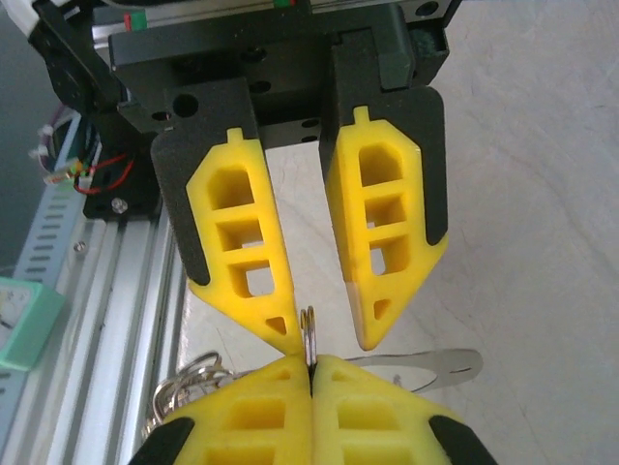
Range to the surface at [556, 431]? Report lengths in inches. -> Approx. 10.4 inches
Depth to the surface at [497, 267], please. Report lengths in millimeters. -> Approx. 328 millimeters
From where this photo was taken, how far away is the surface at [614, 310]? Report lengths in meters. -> Approx. 0.308 meters
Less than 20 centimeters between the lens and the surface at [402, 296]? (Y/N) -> Y
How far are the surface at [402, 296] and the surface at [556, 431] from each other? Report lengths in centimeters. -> Approx. 25.2 centimeters
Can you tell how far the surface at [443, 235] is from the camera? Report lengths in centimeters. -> Approx. 10.1 centimeters
